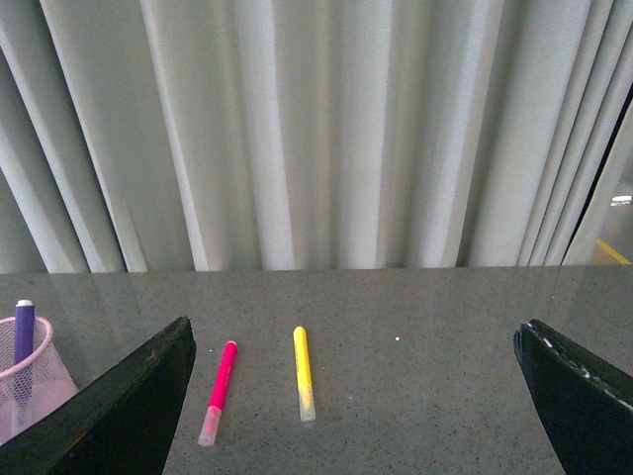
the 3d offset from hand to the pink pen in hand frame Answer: You'd move 11.4 centimeters left, 28.4 centimeters down and 20.5 centimeters forward.
